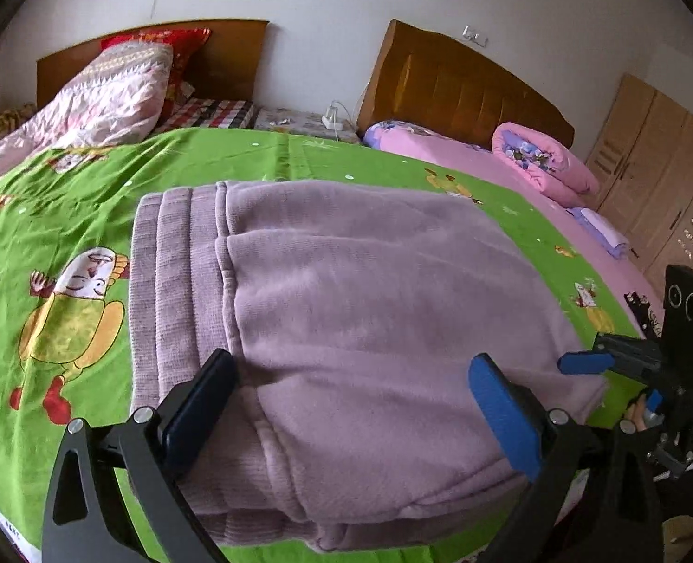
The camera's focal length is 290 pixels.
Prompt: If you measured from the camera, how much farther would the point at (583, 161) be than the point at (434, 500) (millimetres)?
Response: 1860

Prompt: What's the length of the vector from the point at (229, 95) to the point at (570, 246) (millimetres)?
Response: 1562

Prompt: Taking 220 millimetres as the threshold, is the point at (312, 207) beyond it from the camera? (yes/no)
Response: No

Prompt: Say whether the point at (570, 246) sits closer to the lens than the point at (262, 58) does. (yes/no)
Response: Yes

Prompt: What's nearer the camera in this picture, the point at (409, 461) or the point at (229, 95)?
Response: point at (409, 461)

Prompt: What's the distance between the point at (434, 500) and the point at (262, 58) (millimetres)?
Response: 1633

